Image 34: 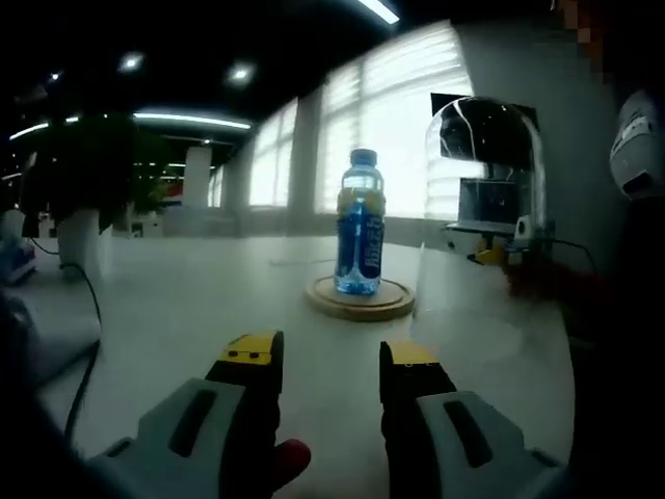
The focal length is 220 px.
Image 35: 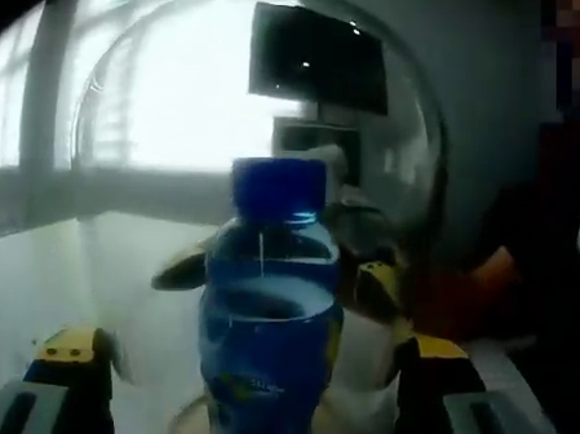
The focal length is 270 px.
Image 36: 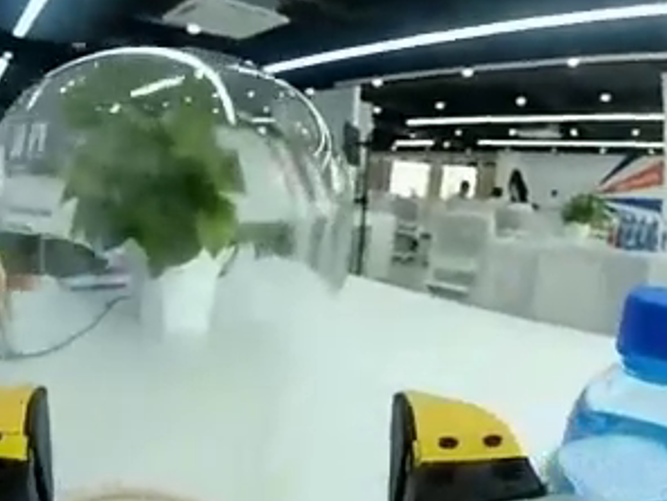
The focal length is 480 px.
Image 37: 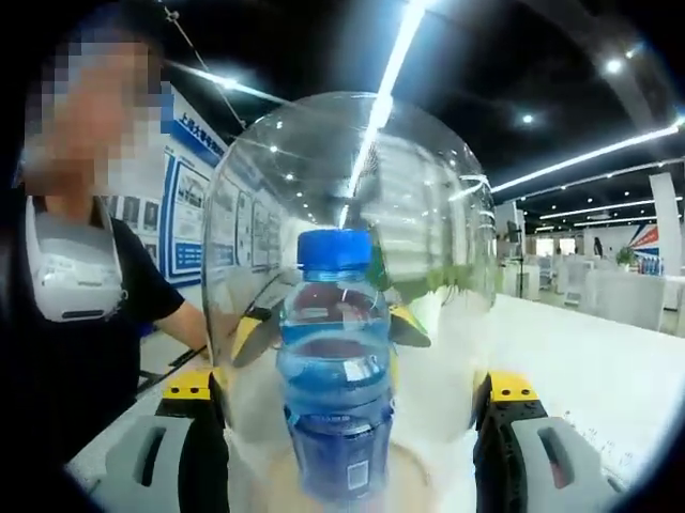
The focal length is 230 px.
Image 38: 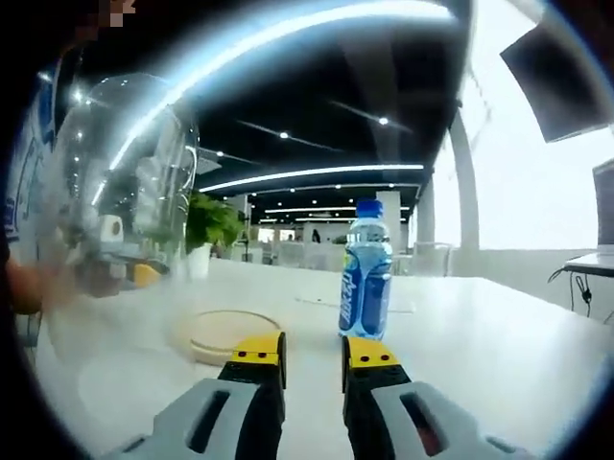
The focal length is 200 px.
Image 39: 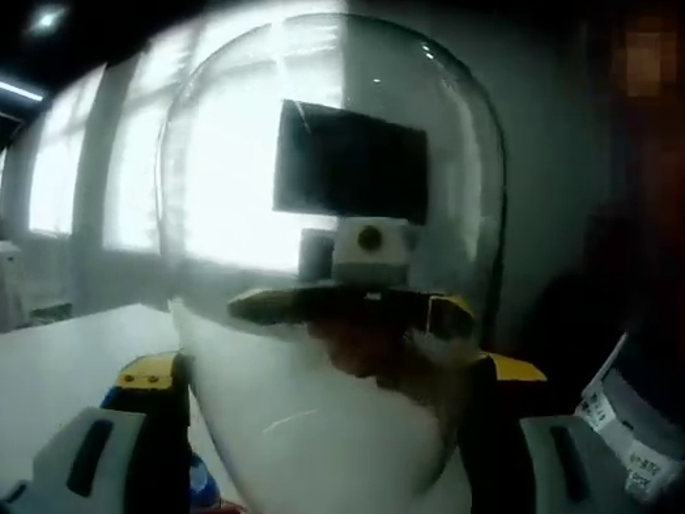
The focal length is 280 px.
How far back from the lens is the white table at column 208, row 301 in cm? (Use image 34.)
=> 27 cm
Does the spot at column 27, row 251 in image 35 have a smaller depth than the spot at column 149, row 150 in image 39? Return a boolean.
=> true
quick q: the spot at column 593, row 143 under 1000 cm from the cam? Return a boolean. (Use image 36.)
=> true
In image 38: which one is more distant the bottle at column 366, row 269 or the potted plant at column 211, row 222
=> the potted plant
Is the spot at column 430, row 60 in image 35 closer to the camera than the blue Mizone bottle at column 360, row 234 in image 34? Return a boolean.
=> false
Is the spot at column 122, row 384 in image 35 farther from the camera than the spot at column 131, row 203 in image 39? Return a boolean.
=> false
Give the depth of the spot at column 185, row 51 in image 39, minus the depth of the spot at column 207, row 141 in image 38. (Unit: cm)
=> -167 cm
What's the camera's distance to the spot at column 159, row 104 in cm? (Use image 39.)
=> 148 cm
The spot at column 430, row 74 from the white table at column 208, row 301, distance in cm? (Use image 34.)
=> 207 cm
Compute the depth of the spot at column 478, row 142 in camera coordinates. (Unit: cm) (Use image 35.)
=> 102 cm
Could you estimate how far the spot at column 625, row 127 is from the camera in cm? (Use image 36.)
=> 477 cm
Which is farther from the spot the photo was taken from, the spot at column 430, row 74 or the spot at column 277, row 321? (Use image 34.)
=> the spot at column 430, row 74
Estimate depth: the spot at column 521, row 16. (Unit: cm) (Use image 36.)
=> 349 cm
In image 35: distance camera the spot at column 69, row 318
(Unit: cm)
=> 28 cm
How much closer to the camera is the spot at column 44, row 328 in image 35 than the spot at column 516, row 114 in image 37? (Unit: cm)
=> 158 cm
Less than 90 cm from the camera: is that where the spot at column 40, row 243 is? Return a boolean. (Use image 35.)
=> true
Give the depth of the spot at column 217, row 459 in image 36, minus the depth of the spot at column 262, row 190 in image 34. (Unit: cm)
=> -351 cm
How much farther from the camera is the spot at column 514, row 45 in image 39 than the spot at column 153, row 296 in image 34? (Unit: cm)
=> 75 cm
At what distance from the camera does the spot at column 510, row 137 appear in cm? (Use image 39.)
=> 103 cm
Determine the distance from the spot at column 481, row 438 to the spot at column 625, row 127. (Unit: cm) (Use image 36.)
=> 598 cm
